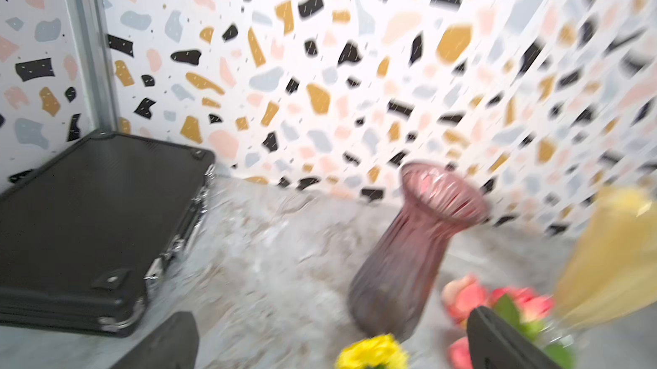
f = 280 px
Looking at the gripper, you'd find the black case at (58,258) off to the left in this shot.
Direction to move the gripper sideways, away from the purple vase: left.
